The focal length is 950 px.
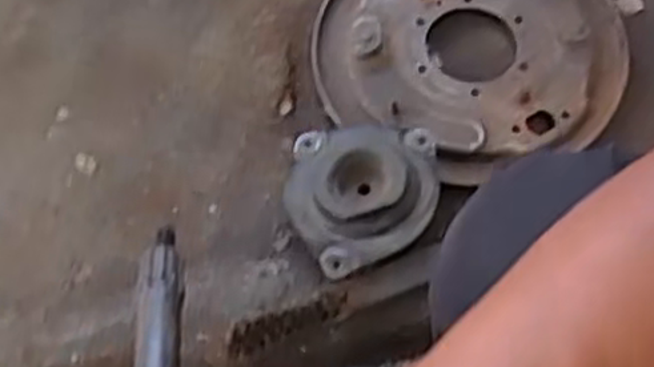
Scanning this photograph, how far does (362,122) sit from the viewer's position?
0.87 m

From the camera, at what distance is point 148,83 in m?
0.94

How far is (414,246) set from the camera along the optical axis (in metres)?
0.81

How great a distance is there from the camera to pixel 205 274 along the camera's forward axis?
84.7 cm

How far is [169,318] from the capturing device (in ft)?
1.95

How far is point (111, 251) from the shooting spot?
0.87 metres

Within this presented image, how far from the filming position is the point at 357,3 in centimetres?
95.8

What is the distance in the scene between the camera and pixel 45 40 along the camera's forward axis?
0.96 meters

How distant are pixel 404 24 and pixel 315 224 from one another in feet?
0.80

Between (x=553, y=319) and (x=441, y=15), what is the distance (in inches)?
27.05

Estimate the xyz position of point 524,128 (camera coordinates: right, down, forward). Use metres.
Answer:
(0.186, -0.052, 0.876)

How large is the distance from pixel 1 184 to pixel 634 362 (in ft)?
2.40

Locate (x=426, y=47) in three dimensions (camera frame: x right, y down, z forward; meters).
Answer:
(0.099, -0.133, 0.923)

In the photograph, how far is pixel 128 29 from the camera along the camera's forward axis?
3.156ft

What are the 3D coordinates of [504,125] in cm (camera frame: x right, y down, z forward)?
(16.7, -5.4, 87.9)
